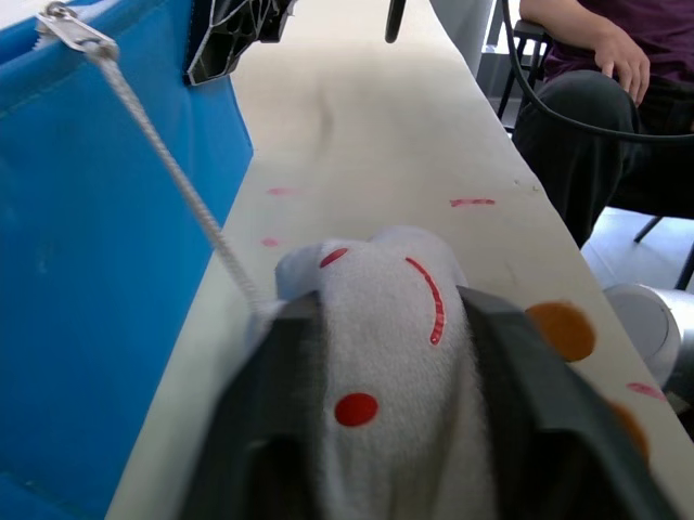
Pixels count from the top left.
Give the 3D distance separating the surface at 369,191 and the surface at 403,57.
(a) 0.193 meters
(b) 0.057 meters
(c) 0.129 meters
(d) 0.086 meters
(a) 0.193 meters
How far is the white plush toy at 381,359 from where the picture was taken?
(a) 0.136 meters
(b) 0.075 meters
(b) 0.075 meters
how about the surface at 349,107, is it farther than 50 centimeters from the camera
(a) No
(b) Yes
(a) No
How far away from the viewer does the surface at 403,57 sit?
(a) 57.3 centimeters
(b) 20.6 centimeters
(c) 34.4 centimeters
(c) 34.4 centimeters
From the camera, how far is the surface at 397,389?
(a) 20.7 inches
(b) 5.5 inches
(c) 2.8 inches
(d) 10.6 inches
(c) 2.8 inches
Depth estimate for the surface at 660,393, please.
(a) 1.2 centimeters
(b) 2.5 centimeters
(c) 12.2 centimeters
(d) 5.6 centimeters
(c) 12.2 centimeters
